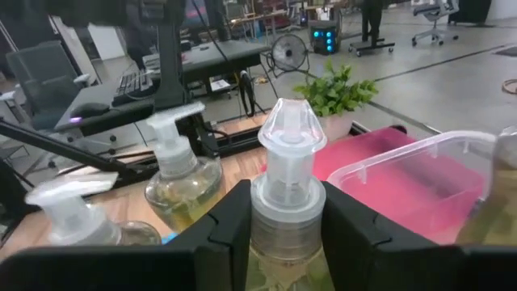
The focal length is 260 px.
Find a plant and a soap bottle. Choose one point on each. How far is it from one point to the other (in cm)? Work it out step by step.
Plant: pixel (334, 97), depth ≈ 52.4 cm
Soap bottle: pixel (287, 267), depth ≈ 9.2 cm
Gap in the image plane ≈ 20.4 cm
Depth gap = 52.4 - 9.2 = 43.2 cm
Straight-line distance = √(gap in the image plane² + depth gap²) = √(20.4² + 43.2²) = 47.8 cm
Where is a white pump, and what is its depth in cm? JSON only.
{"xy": [173, 149], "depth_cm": 19.0}
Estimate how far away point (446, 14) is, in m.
4.266
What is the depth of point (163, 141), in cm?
18.4
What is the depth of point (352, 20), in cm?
487.3
